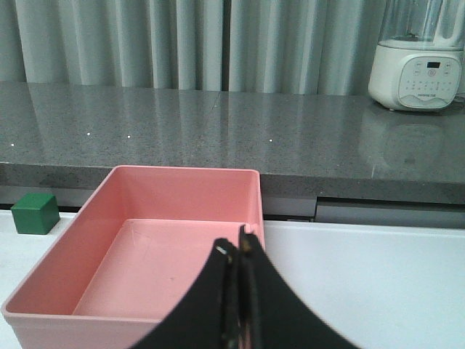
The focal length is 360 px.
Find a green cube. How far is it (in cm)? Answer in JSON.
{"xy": [35, 212], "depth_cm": 57.0}
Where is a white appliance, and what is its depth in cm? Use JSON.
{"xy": [421, 61], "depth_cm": 90.2}
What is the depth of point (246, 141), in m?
0.750
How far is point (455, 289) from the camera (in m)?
0.498
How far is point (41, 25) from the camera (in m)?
1.164
